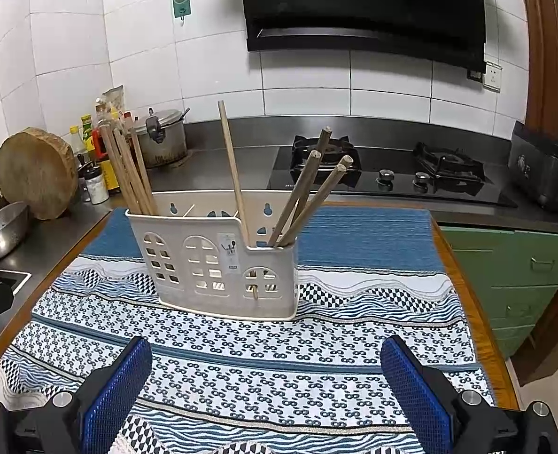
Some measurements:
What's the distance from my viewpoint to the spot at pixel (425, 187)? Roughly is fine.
approximately 73 cm
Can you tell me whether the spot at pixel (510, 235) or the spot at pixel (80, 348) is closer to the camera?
the spot at pixel (80, 348)
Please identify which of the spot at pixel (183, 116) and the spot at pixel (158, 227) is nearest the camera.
the spot at pixel (158, 227)
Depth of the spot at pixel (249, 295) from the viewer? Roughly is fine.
approximately 32 cm
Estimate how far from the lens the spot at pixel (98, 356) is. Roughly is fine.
approximately 29 cm
